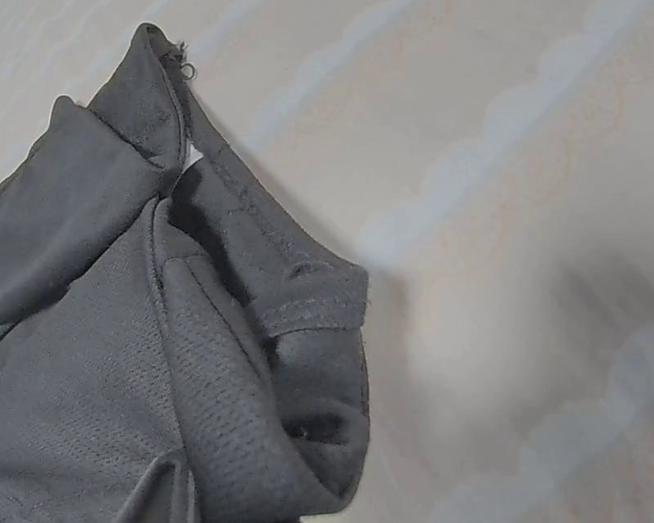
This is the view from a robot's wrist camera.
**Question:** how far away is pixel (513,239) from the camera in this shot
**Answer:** 12.2 centimetres.

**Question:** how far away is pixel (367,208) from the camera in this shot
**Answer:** 14.1 centimetres.

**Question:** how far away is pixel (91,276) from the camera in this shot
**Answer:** 14.7 centimetres.

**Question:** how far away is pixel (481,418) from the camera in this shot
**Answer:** 10.9 centimetres.

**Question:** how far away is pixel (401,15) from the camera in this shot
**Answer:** 16.4 centimetres.

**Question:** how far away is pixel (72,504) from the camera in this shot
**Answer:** 11.2 centimetres.

